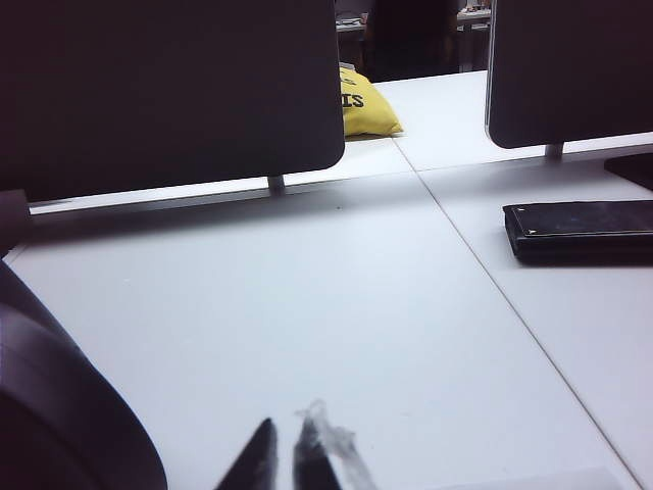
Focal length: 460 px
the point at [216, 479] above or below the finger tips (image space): below
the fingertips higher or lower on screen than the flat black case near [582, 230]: lower
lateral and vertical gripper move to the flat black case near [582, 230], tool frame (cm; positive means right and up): [22.8, -12.8]
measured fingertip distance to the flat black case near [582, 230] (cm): 40.4
